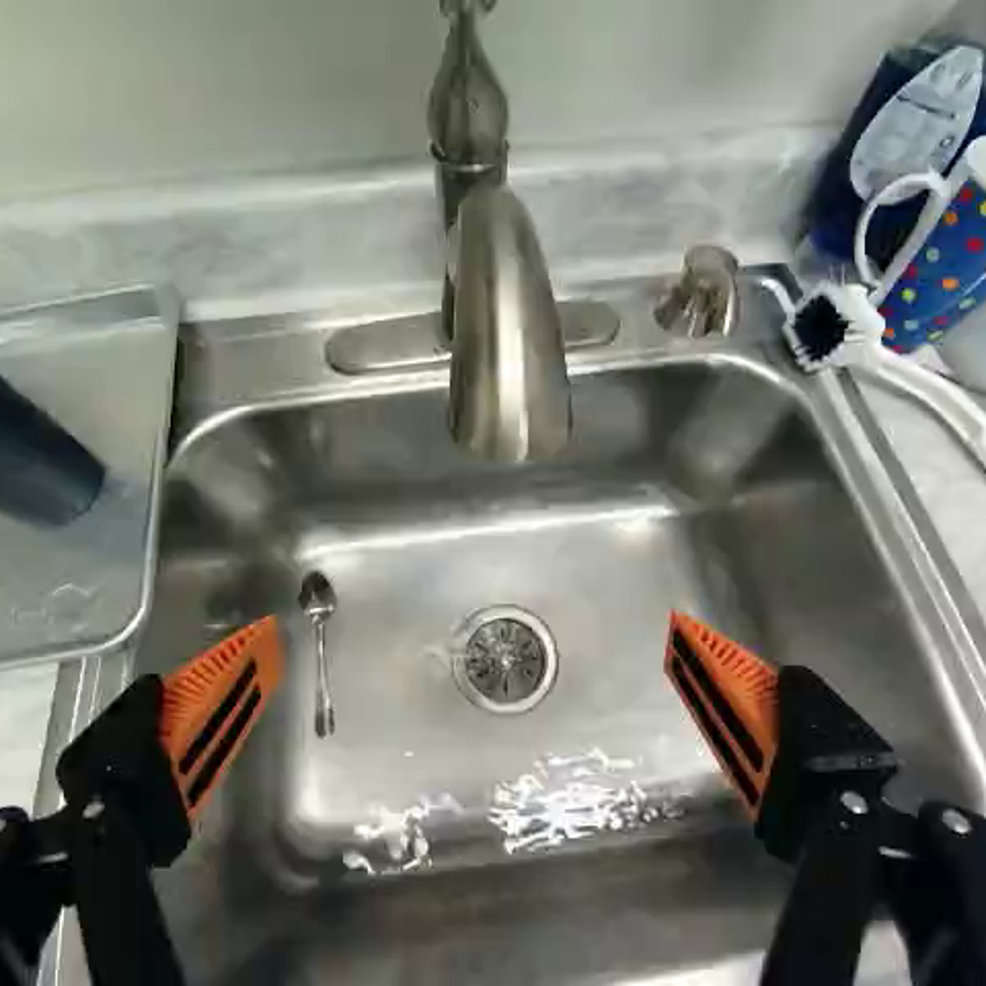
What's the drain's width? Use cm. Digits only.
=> 11.2
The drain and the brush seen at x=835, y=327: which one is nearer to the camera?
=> brush
